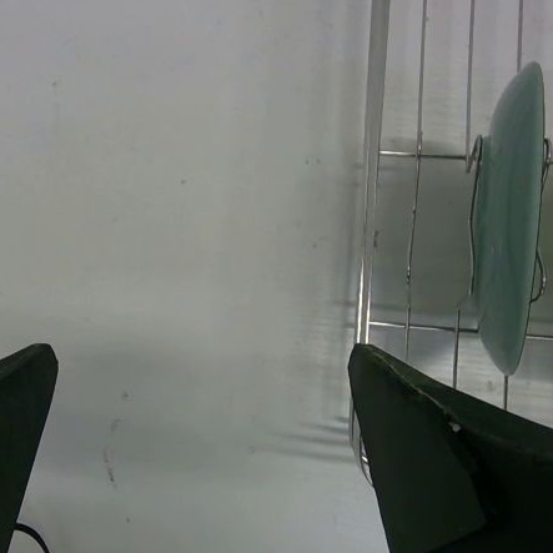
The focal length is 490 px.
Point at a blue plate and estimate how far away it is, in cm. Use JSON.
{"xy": [509, 172], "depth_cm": 19.1}
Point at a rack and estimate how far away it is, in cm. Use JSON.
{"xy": [373, 322], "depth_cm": 31.9}
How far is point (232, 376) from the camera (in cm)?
32.7
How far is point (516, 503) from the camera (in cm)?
6.5
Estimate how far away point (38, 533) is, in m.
0.332
